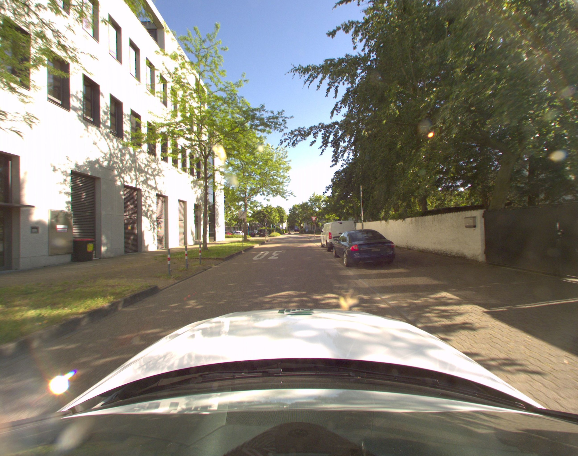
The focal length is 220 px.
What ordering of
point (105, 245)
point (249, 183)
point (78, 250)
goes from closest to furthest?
point (78, 250)
point (105, 245)
point (249, 183)

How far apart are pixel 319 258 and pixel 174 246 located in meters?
13.6

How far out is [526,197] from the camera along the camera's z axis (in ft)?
34.2

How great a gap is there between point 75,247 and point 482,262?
1679 centimetres

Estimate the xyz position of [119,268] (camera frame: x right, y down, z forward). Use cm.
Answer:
(-669, 159, 833)

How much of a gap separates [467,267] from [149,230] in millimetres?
17781

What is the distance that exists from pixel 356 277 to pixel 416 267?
2427 mm

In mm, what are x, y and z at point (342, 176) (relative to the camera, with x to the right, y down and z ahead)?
(1702, -1712, 7422)

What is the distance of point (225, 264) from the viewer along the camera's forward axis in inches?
397

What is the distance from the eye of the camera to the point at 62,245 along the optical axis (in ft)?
31.1

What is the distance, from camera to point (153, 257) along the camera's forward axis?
11427 mm

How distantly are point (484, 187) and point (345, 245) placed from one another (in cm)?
717

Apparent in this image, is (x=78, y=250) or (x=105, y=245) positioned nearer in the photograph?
(x=78, y=250)

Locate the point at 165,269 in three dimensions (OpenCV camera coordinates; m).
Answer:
(-5.02, 1.66, 8.50)

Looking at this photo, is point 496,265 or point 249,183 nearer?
point 496,265

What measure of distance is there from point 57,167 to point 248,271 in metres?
9.69

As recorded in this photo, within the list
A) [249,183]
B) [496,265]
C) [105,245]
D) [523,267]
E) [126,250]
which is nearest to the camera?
[523,267]

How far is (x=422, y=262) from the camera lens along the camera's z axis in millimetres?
8230

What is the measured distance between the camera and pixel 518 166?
8050mm

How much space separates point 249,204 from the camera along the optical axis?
80.9ft

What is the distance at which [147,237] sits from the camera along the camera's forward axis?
15.0 m

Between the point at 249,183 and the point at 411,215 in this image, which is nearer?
the point at 411,215

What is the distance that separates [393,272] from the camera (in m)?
6.99
